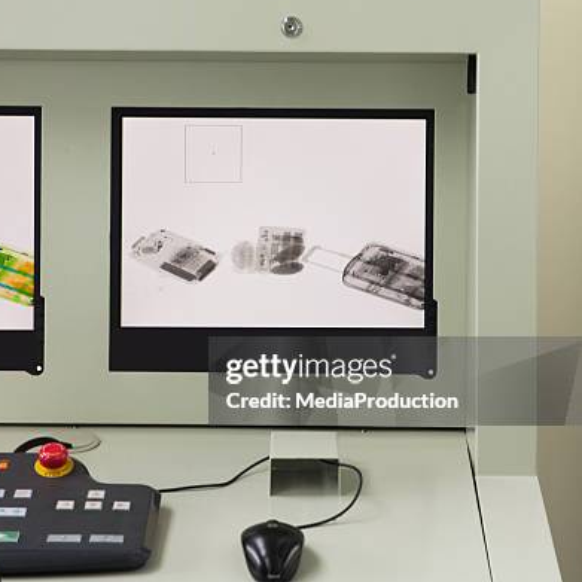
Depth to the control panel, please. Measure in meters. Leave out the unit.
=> 2.04
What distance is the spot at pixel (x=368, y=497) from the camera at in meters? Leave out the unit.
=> 2.14
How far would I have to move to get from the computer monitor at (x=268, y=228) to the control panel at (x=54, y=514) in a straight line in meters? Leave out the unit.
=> 0.54
